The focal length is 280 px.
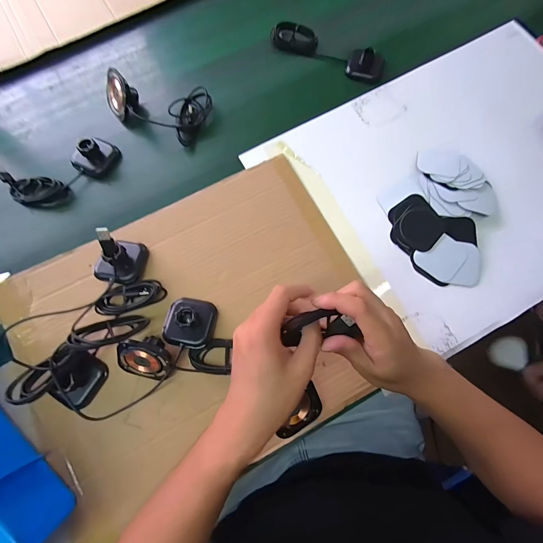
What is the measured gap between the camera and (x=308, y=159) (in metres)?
0.43

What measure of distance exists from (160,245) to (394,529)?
0.48 m

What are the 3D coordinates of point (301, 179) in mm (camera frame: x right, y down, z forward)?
(42, -132, 403)

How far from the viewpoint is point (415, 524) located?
1.162 ft

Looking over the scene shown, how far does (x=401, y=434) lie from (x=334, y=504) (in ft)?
0.50

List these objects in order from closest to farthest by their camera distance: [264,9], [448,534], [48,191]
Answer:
[448,534] < [48,191] < [264,9]

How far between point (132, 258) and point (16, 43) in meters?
0.45

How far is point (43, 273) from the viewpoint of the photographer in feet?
1.22

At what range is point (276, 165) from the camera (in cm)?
40.9

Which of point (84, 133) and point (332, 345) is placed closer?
point (332, 345)

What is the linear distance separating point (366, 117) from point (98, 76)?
1.466 ft

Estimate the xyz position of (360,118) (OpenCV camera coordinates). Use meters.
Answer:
(0.138, -0.237, 0.434)

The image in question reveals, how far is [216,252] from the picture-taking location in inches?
15.49

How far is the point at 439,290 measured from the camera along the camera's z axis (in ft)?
1.20

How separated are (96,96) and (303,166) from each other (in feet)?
1.20

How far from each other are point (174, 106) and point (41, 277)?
1.004 feet

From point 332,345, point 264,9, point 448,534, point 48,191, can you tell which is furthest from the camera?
point 264,9

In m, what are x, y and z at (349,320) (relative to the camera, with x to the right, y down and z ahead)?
(0.069, 0.044, 0.250)

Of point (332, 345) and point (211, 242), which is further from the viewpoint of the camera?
point (211, 242)

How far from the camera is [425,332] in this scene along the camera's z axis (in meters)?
0.35

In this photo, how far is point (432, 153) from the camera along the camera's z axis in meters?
0.41

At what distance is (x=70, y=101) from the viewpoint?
18.15 inches
